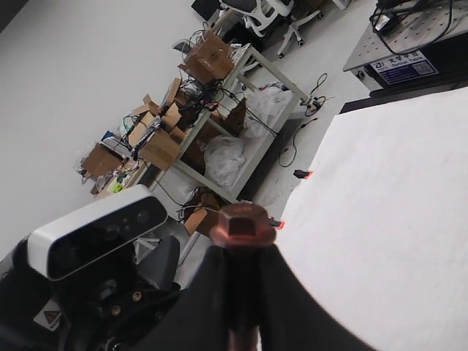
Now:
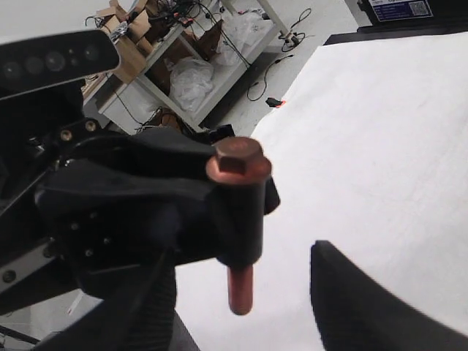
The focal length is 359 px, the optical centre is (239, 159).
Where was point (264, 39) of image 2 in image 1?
[286, 108]
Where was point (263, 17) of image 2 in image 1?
[282, 89]
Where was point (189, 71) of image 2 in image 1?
[220, 148]
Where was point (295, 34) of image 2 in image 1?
[315, 99]
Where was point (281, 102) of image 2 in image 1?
[308, 173]
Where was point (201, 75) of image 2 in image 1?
[232, 151]
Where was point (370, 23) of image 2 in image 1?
[380, 87]
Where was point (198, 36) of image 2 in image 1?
[225, 116]
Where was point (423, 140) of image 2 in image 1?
[452, 197]
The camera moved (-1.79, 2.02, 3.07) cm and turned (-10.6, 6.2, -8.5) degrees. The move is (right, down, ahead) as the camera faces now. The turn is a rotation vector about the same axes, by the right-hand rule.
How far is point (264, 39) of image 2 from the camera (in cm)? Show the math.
Match in image 1: (286, 108)
Lens distortion: small
Corrected for the turn = (286, 108) rotated by (10.6, -6.2, 8.5) degrees = (260, 44)
Parallax in y = 44 - 39 = 5 px, too small to triangulate
Depth by eye ≈ 236.9 cm
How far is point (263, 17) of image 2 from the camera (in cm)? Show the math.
Match in image 1: (282, 89)
Lens distortion: small
Corrected for the turn = (282, 89) rotated by (10.6, -6.2, 8.5) degrees = (260, 23)
Parallax in y = 23 - 17 = 6 px, too small to triangulate
Depth by eye ≈ 240.8 cm
